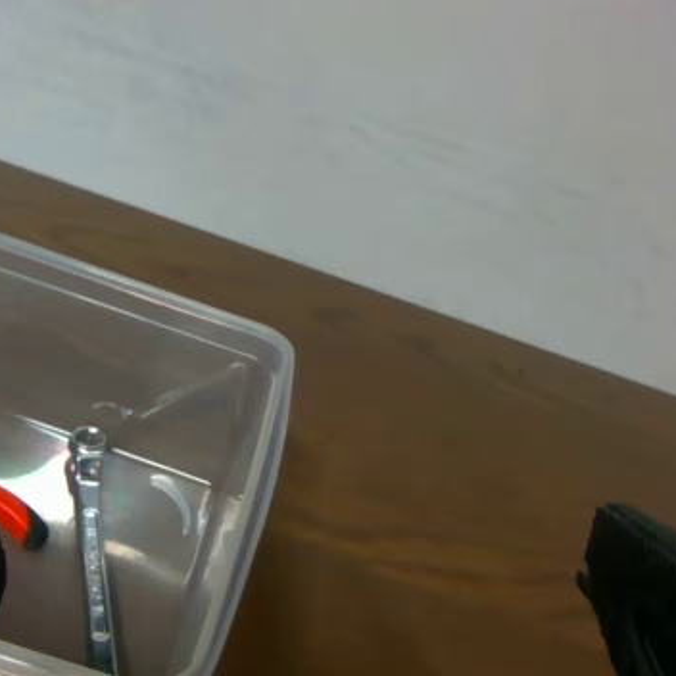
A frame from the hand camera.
* **fingertip approach offset of the silver wrench near (x=85, y=463):** 7.5 inches
* **the container near (x=50, y=348) forward offset from fingertips along the tool axis:** 8.3 inches
